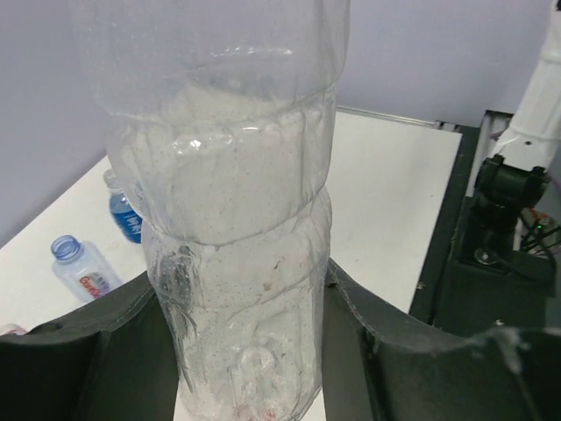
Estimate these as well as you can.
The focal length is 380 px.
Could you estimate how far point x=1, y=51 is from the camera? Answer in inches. 23.8 inches.
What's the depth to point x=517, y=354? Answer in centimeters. 3.5 centimeters.
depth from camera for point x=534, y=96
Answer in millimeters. 436 millimeters.
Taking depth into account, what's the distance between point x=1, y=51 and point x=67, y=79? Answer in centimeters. 12.7 centimeters.
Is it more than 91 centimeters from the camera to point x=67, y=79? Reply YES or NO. NO.
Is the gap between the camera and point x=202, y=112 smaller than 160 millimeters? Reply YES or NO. YES.
